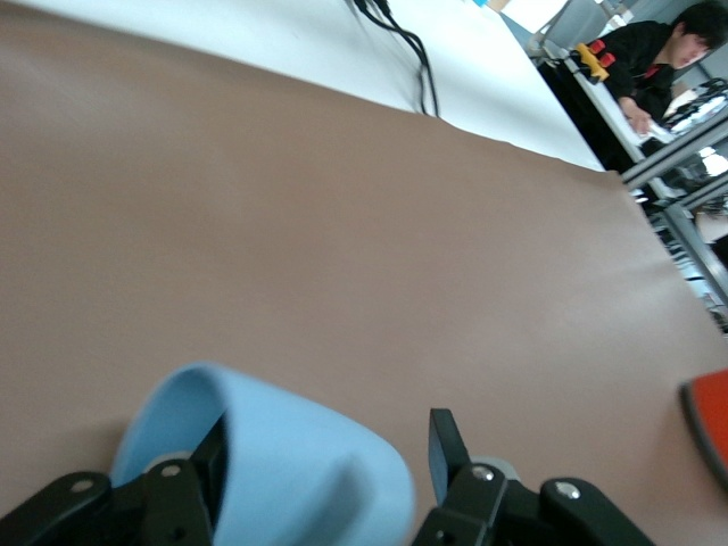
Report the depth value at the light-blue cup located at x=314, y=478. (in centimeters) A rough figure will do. 15 cm.
